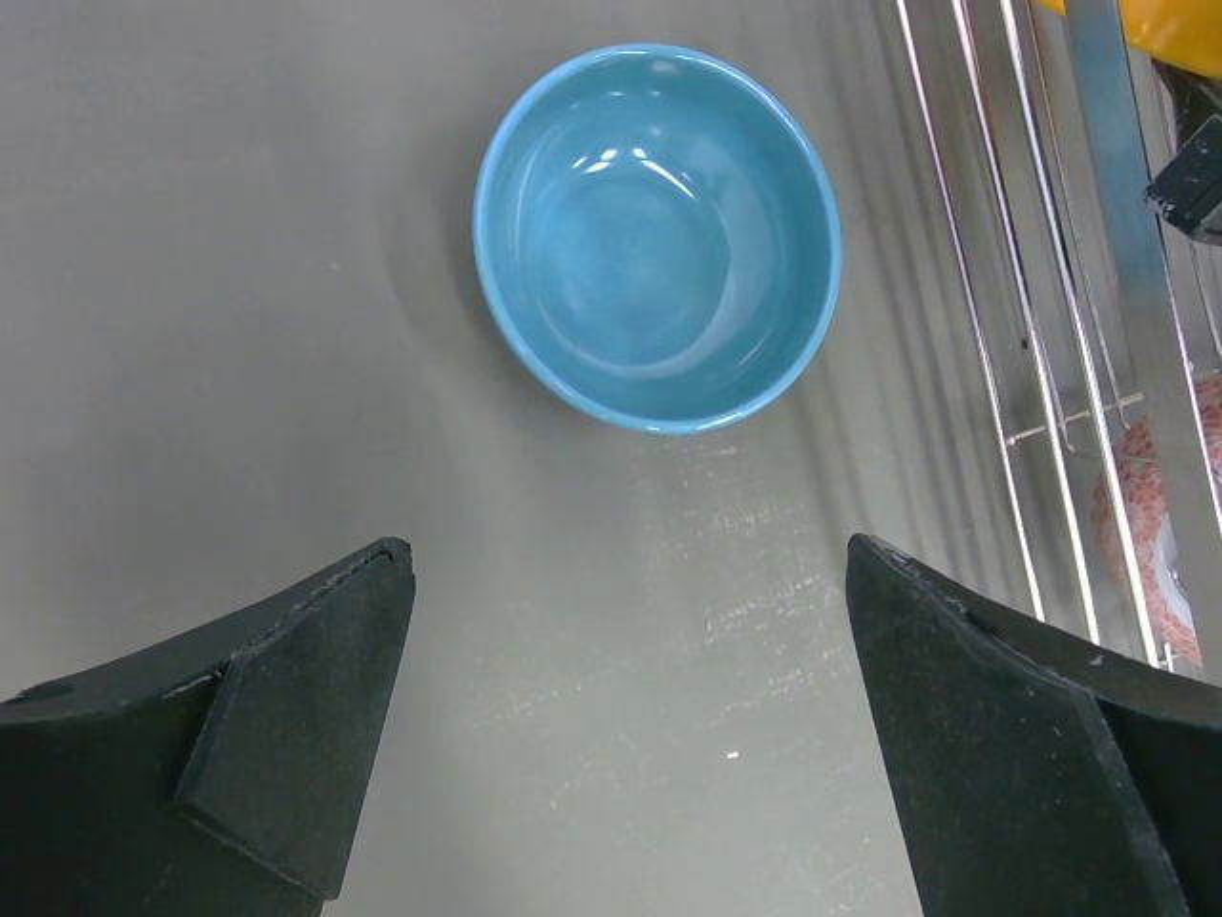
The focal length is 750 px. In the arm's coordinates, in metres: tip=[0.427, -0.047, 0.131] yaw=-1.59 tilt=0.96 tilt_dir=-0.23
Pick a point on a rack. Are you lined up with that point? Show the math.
Rack: pixel (1142, 333)
Spot straight below the gripper: (540, 536)
Offset right in the image ≈ 0.154 m
Offset up in the image ≈ 0.057 m
Image right, in the arm's axes = (cos(yaw), sin(yaw)) = (cos(-1.59), sin(-1.59)) = (-0.019, -1.000)
Image up, in the arm's axes = (-sin(yaw), cos(yaw)) = (1.000, -0.019)
Move = offset right × image right + offset up × image up = 0.154 × (-0.019, -1.000) + 0.057 × (1.000, -0.019) = (0.054, -0.155) m
New position = tip + move = (0.427, -0.047) + (0.054, -0.155) = (0.481, -0.202) m
Length of the move = √(0.054² + (-0.155)²) = 0.164 m
Lined up (within 0.02 m)? 0.164 ≥ 0.02, so no
